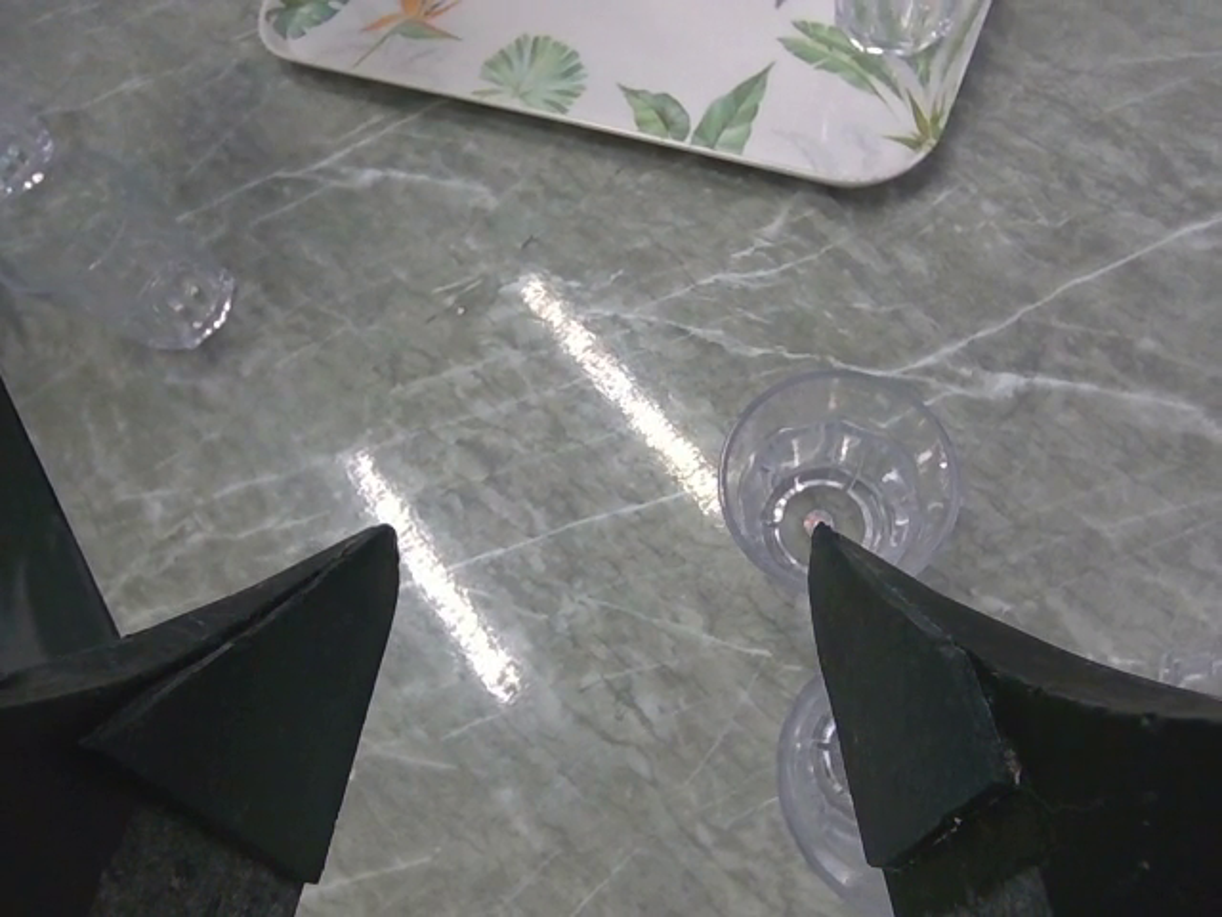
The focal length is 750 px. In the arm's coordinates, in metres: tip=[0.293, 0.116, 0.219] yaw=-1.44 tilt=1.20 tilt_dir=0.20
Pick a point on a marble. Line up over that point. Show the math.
Marble: pixel (503, 333)
Spot straight below the gripper: (701, 636)
Error right in the image: about -0.104 m
Error up in the image: about 0.163 m
Image right, in the arm's axes = (cos(yaw), sin(yaw)) = (cos(-1.44), sin(-1.44)) = (0.130, -0.991)
Image up, in the arm's axes = (-sin(yaw), cos(yaw)) = (0.991, 0.130)
Move = error right * image right + error up * image up = -0.104 * (0.130, -0.991) + 0.163 * (0.991, 0.130) = (0.148, 0.124) m
Target = tip + move = (0.293, 0.116) + (0.148, 0.124) = (0.441, 0.240) m
Distance to move = sqrt(0.148^2 + 0.124^2) = 0.193 m
Lined up before moving (within 0.02 m)? 0.193 >= 0.02, so no
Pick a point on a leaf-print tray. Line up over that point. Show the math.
Leaf-print tray: pixel (745, 81)
Spot straight below the gripper: (701, 636)
Error right in the image: about 0.036 m
Error up in the image: about 0.305 m
Image right, in the arm's axes = (cos(yaw), sin(yaw)) = (cos(-1.44), sin(-1.44)) = (0.130, -0.991)
Image up, in the arm's axes = (-sin(yaw), cos(yaw)) = (0.991, 0.130)
Move = error right * image right + error up * image up = 0.036 * (0.130, -0.991) + 0.305 * (0.991, 0.130) = (0.307, 0.004) m
Target = tip + move = (0.293, 0.116) + (0.307, 0.004) = (0.600, 0.120) m
Distance to move = sqrt(0.307^2 + 0.004^2) = 0.307 m
Lined up before moving (within 0.02 m)? 0.307 >= 0.02, so no
